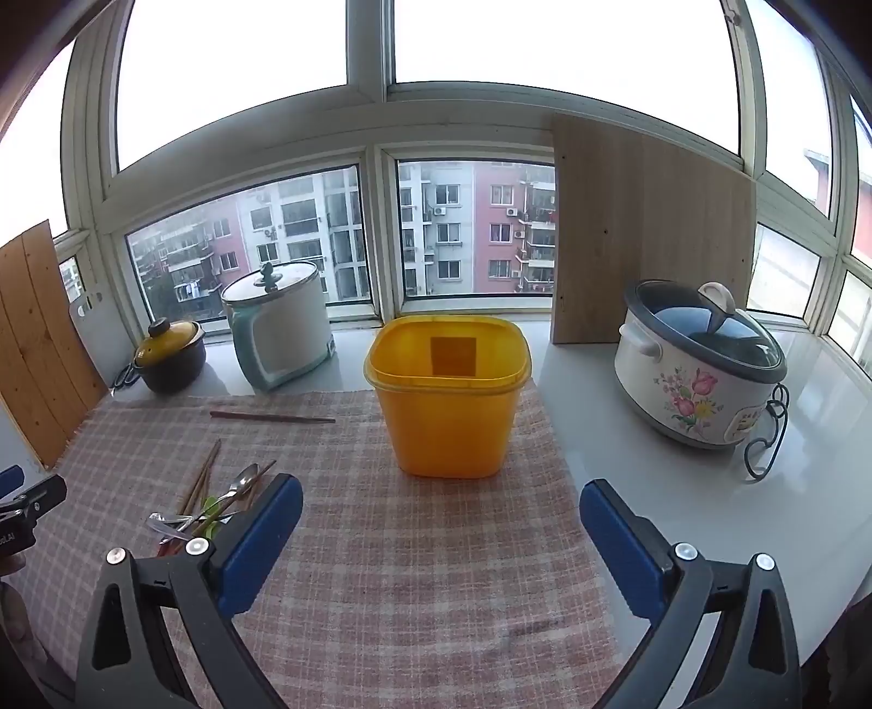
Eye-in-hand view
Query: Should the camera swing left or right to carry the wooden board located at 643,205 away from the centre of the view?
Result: left
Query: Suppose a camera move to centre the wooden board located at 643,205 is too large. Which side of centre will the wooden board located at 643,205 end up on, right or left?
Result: left
